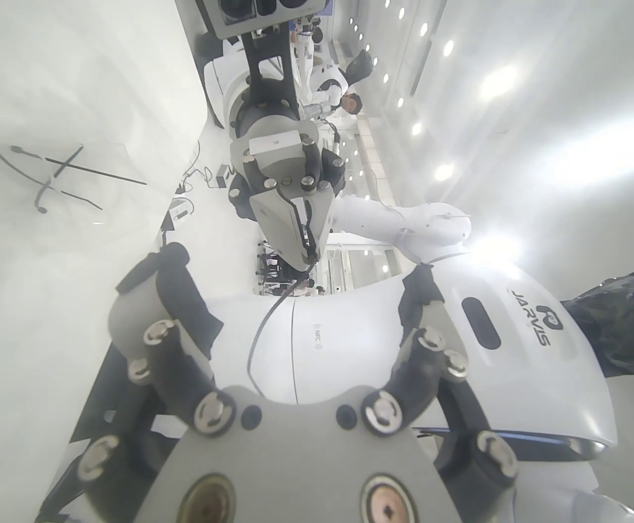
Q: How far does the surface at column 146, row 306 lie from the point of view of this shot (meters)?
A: 0.075m
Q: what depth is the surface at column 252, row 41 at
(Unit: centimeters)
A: 15.2cm
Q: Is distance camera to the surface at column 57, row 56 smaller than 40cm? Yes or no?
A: Yes
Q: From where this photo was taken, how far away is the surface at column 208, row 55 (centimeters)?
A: 169.1cm
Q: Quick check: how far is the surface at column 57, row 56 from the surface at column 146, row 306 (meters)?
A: 0.321m
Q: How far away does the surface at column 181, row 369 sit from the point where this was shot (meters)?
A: 0.065m
